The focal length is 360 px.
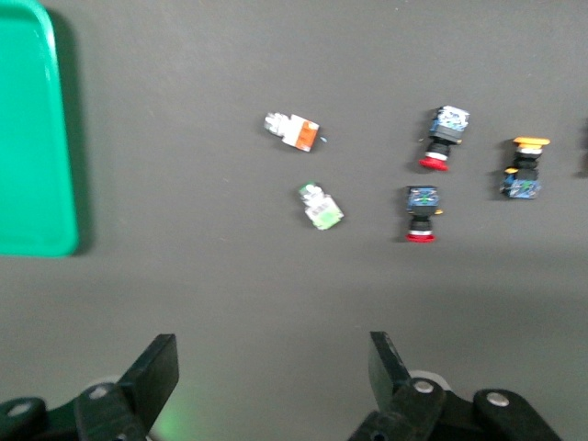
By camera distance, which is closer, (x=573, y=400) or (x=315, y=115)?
(x=315, y=115)

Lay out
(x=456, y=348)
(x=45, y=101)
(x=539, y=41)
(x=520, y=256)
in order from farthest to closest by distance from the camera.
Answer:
(x=456, y=348), (x=520, y=256), (x=45, y=101), (x=539, y=41)

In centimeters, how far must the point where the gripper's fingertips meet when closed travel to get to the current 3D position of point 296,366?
44.0

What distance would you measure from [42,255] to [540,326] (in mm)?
745

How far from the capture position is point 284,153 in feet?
1.596

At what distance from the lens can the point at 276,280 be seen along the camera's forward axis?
0.534 meters

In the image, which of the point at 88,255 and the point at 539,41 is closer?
the point at 539,41

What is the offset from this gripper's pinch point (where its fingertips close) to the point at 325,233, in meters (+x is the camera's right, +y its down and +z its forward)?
(0.052, -0.049, 0.349)

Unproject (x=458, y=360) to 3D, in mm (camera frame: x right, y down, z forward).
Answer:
(257, 216, 561)

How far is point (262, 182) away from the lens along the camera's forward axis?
0.497m

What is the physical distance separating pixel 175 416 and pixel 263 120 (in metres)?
0.512

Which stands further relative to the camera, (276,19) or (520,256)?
(520,256)

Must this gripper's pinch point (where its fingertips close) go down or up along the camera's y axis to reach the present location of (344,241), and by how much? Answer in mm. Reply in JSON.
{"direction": "up", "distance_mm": 38}

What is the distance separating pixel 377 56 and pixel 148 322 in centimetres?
50.9

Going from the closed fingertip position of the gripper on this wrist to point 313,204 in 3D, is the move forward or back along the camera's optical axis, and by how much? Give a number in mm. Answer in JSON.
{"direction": "forward", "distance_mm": 314}

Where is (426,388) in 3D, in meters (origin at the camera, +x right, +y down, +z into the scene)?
(0.039, 0.049, 0.105)

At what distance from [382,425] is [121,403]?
0.073 m

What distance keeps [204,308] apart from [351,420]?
312 millimetres

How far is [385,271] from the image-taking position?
20.71 inches

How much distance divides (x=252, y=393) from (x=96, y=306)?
28.5 cm

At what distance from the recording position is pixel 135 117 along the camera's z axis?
0.477 m

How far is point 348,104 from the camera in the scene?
46.8 cm

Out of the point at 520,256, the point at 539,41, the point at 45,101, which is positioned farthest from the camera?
the point at 520,256

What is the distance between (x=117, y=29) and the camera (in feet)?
1.473

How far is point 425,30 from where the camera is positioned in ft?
1.451

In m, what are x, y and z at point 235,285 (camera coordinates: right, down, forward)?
(-0.092, 0.092, 0.537)

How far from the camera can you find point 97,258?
1.744 feet
